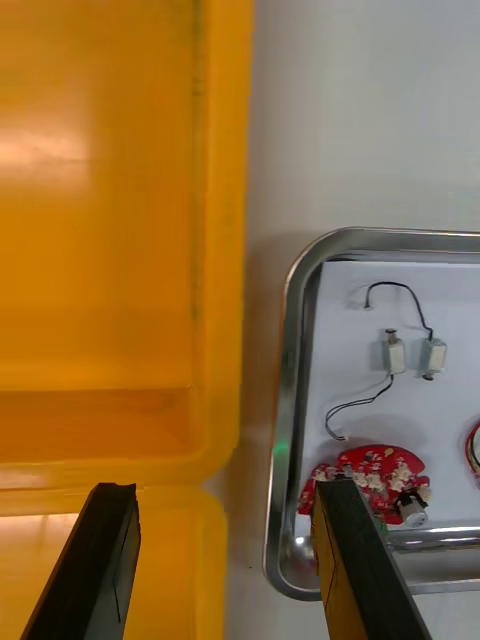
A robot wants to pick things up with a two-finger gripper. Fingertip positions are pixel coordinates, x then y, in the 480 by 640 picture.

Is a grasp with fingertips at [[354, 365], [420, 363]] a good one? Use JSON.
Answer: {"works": true}

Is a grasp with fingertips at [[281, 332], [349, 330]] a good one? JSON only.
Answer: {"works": false, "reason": "misses"}

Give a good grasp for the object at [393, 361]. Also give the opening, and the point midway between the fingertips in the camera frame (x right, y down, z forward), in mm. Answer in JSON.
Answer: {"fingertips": [[366, 352], [412, 346]], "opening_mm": 32, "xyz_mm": [105, 26, 258]}

